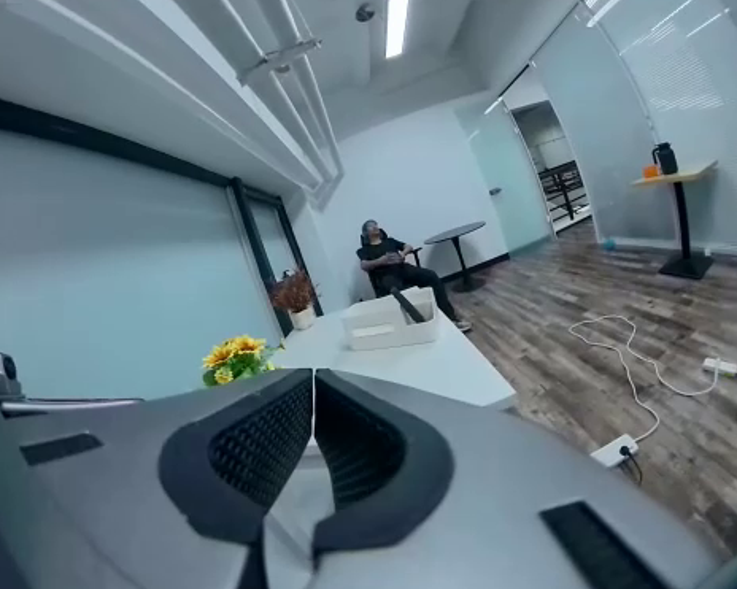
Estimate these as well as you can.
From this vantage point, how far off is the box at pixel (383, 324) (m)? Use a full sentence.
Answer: The distance from the camera to the box at pixel (383, 324) is 0.652 m.
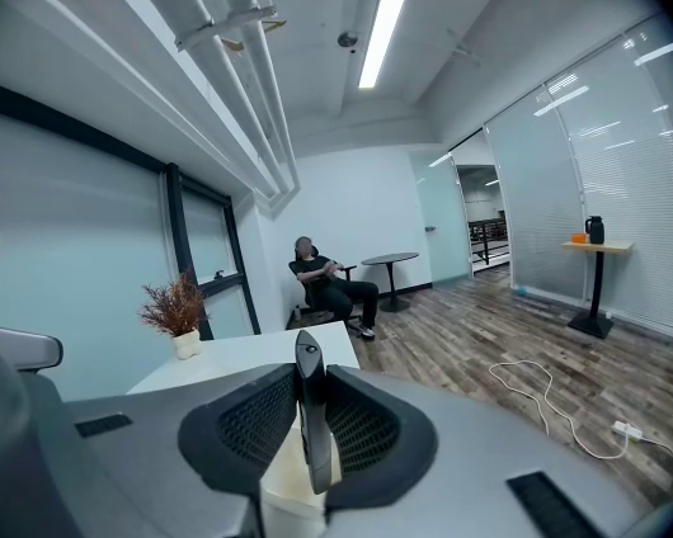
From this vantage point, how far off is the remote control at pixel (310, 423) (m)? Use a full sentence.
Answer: The distance from the camera to the remote control at pixel (310, 423) is 0.090 m.
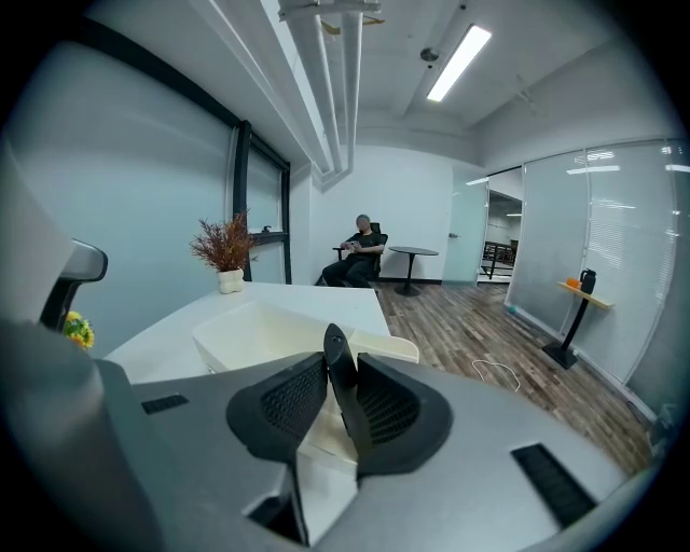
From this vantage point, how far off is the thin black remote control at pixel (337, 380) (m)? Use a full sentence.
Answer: The distance from the camera to the thin black remote control at pixel (337, 380) is 0.093 m.
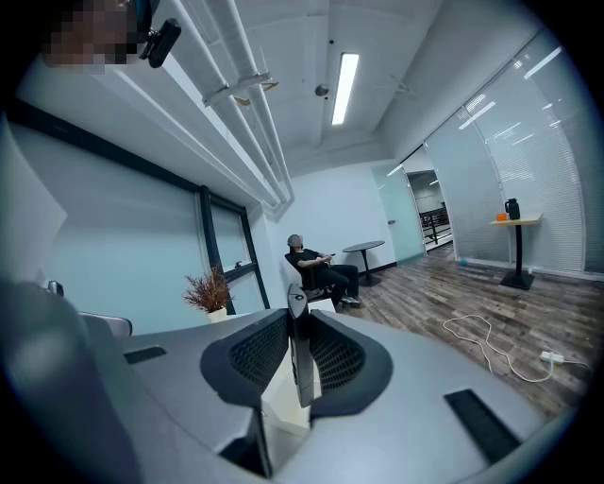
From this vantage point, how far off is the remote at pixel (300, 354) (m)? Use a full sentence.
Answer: The distance from the camera to the remote at pixel (300, 354) is 0.092 m.
